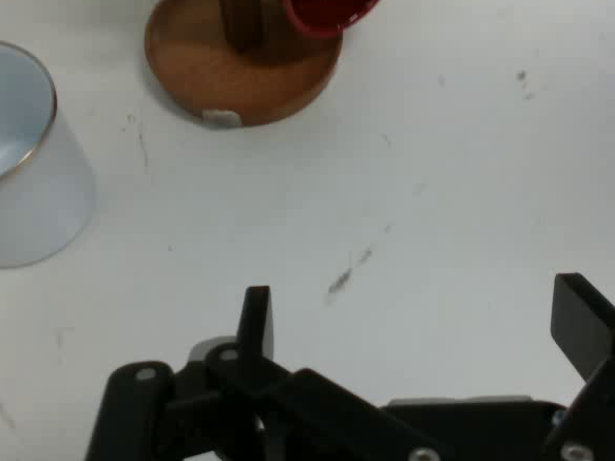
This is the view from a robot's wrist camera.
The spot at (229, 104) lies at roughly 45.9 centimeters from the camera.
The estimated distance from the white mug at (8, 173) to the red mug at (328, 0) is 24.8 centimeters.
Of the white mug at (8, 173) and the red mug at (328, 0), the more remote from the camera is the red mug.
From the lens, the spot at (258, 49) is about 47.7 centimeters away.
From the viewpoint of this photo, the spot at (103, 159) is 45.3 centimeters away.
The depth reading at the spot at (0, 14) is 51.0 centimeters.
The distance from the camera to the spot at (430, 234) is 43.6 centimeters.
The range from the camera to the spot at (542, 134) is 47.5 centimeters.
